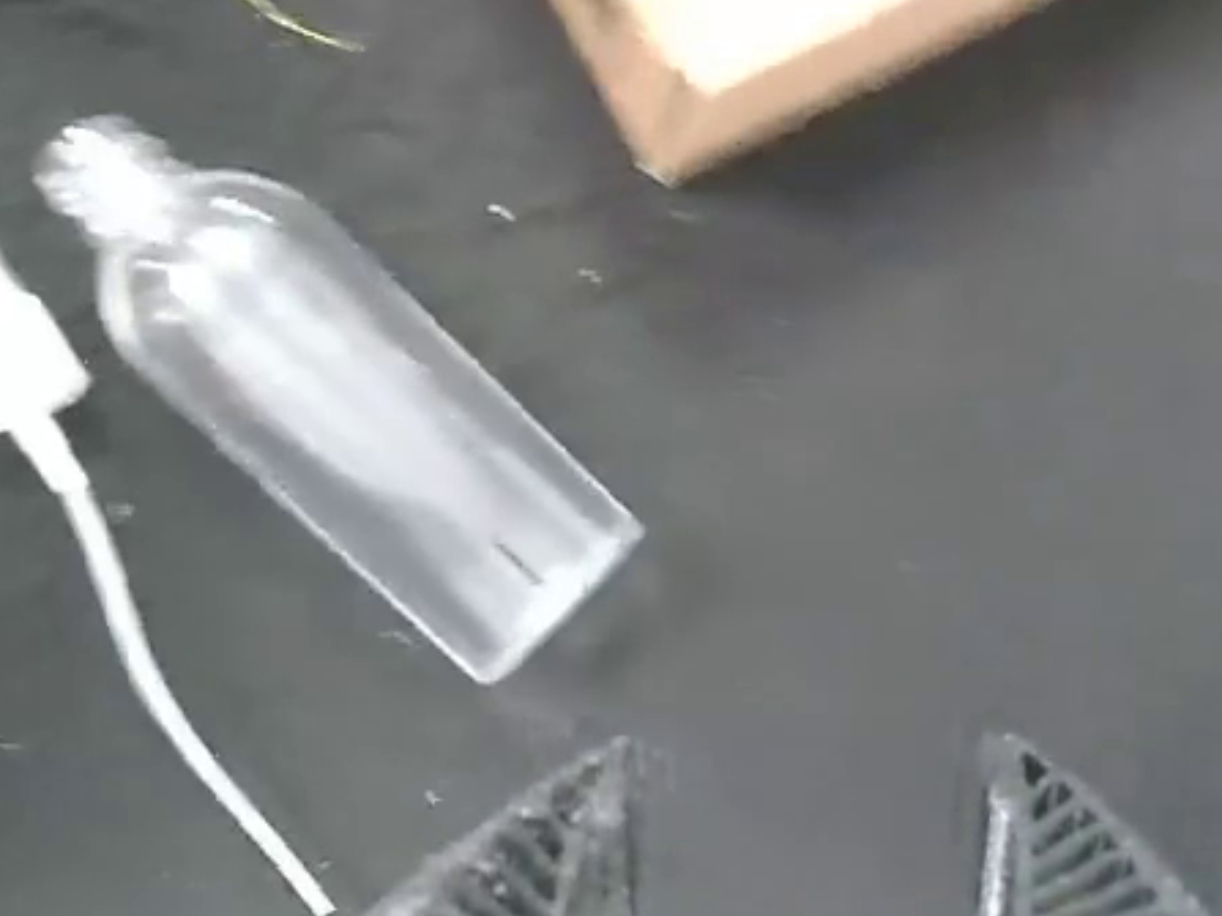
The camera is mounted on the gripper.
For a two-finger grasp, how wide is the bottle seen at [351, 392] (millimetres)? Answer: 46 millimetres
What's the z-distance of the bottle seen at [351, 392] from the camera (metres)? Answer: 0.229 metres
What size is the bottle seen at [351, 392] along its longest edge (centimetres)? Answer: 12.5 centimetres
